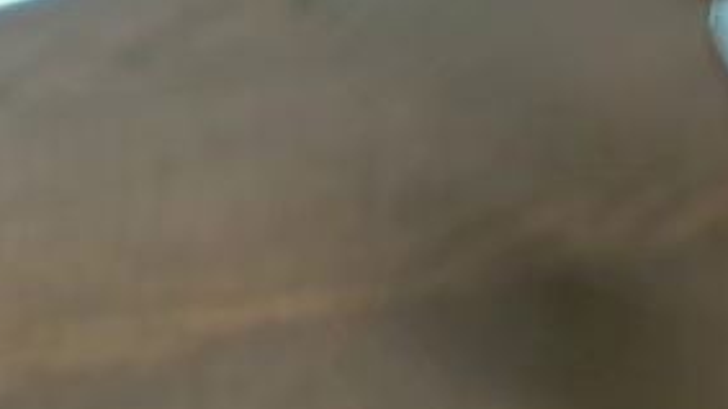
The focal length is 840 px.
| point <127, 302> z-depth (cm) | 49.9 |
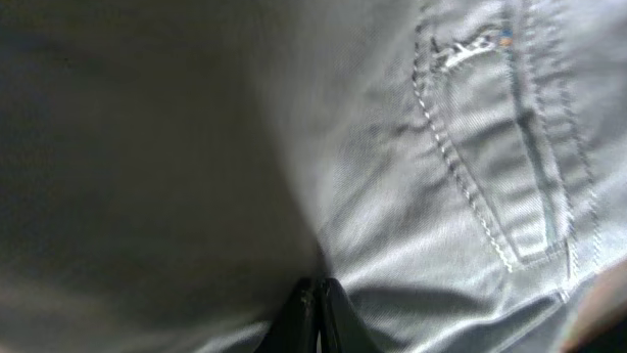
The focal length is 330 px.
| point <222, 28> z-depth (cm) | 7.2 |
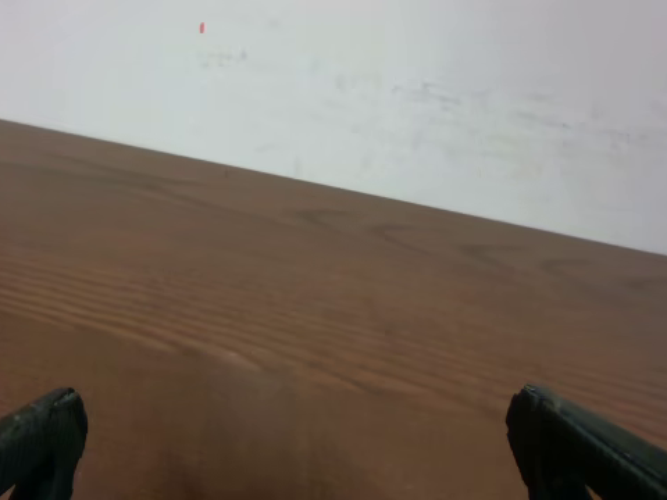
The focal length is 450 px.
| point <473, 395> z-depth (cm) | 34.3 |
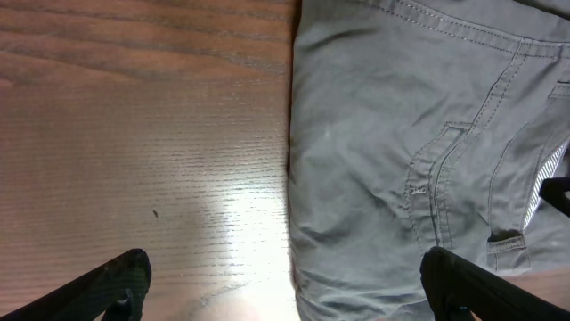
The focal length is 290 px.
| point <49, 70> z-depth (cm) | 18.5 |
